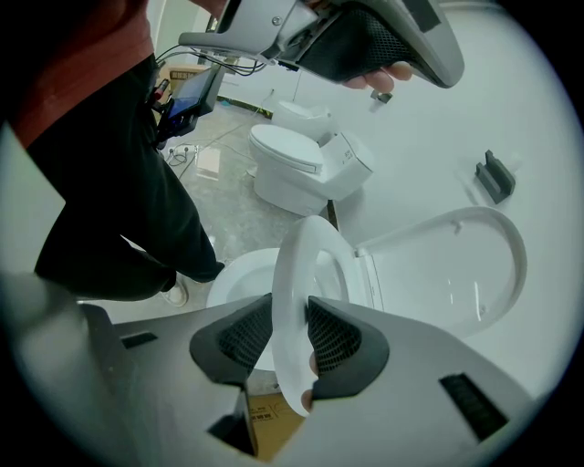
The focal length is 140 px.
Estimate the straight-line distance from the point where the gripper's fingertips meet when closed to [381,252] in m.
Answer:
0.477

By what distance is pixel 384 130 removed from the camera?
77.5cm

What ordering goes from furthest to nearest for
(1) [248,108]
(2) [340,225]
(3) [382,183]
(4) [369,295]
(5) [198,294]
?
(1) [248,108] > (2) [340,225] > (3) [382,183] > (5) [198,294] > (4) [369,295]

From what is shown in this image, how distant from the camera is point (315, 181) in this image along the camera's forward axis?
746 millimetres

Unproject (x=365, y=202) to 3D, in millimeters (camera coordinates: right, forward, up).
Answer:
(510, 877, 193)

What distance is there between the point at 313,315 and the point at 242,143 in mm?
1490

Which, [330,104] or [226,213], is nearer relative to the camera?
[226,213]

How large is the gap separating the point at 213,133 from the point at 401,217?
164.9cm

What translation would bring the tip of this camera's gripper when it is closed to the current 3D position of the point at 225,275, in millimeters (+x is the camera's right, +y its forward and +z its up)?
(-148, 190, -56)

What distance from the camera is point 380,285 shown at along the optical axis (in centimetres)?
41.8

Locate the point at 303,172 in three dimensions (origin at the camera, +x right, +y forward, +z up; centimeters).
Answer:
(6.3, 70.3, 30.5)

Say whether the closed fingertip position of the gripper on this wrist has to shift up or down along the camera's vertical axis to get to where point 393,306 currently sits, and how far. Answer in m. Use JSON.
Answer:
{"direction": "down", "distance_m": 0.200}

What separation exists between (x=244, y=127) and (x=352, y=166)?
1399mm

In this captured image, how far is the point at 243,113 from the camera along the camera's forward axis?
4.920 feet

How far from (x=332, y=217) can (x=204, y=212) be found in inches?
38.65

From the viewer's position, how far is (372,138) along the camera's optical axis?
0.885 meters

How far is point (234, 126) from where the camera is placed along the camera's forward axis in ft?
4.133

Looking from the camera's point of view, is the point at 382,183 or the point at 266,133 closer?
the point at 266,133

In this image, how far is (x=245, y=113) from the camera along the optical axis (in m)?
1.524

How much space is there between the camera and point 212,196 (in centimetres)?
80.0

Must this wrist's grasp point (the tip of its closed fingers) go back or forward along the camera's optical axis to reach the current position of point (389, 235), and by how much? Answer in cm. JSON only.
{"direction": "forward", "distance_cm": 30.8}

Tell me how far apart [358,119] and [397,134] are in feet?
2.005

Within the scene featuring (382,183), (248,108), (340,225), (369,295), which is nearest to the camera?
(369,295)

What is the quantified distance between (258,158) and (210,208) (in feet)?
1.361

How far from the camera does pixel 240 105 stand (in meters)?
1.556

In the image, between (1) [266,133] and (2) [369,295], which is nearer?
(2) [369,295]

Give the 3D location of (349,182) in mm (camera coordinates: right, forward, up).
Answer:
(326, 728, 268)
